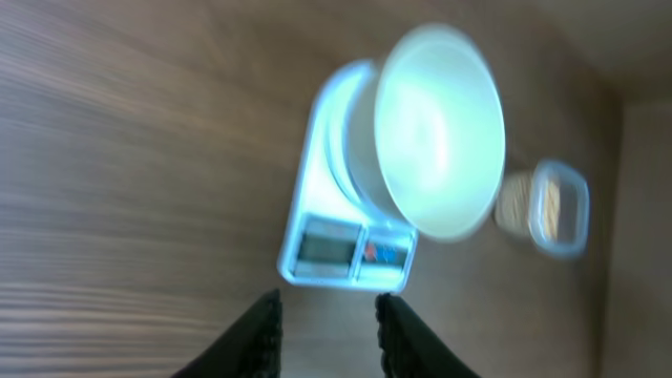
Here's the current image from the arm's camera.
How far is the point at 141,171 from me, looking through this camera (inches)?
9.5 in or so.
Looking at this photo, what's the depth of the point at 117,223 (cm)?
The point at 117,223 sits about 23.2 cm away.
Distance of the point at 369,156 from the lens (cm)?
I'd say 24.6 cm.
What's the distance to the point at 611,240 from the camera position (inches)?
Looks like 31.0 in.
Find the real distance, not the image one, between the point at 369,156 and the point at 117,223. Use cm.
Around 18.1 cm, point to point.
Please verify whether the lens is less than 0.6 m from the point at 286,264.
yes
